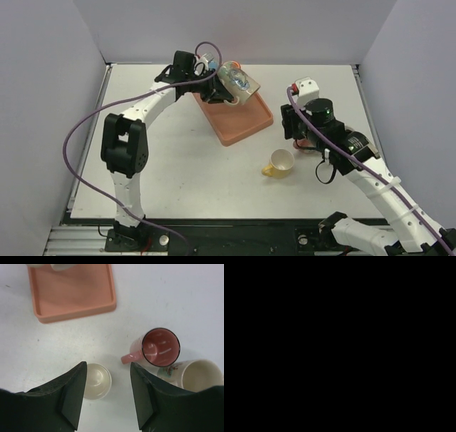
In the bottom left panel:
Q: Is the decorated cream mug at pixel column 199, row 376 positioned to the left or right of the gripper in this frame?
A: Going by the photo, right.
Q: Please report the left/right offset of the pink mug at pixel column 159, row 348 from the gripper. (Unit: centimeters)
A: Roughly 13.9 cm to the right.
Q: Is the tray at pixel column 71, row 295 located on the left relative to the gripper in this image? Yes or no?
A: Yes
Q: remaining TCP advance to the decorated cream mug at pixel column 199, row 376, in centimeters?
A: Looks like 7.9 cm.
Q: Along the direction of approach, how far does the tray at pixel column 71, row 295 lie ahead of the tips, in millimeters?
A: About 289 mm along the axis.
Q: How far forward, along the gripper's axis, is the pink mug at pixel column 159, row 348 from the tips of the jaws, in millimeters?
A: The pink mug at pixel column 159, row 348 is 167 mm ahead.
